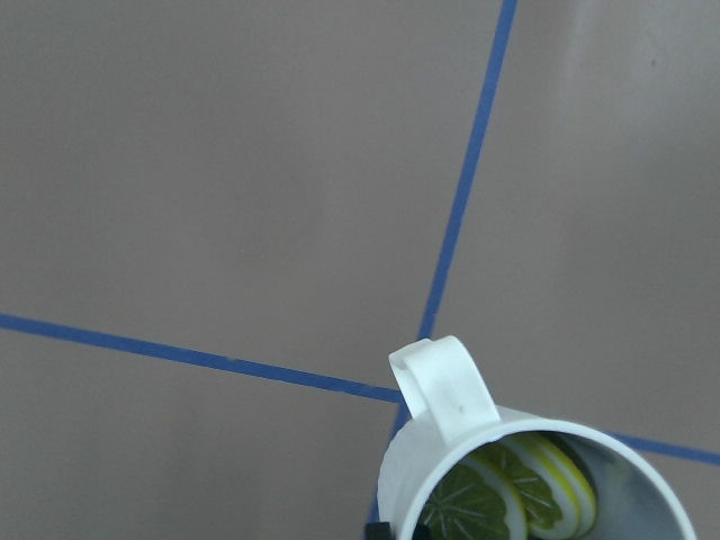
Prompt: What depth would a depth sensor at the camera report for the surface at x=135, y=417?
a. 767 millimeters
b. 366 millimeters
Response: b. 366 millimeters

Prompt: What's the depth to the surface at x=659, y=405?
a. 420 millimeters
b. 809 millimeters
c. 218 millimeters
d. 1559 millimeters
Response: a. 420 millimeters

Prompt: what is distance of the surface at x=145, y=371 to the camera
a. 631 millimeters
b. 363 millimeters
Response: b. 363 millimeters

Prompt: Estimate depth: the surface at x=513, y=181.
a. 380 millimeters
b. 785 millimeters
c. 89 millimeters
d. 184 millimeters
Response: a. 380 millimeters

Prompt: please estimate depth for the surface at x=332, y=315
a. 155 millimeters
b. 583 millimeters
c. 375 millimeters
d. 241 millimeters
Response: c. 375 millimeters

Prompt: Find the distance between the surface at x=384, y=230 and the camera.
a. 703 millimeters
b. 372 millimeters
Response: b. 372 millimeters

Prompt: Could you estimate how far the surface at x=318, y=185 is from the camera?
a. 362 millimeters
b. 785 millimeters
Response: a. 362 millimeters

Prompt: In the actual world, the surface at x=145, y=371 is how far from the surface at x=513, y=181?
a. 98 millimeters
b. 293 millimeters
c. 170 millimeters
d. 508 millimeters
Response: b. 293 millimeters

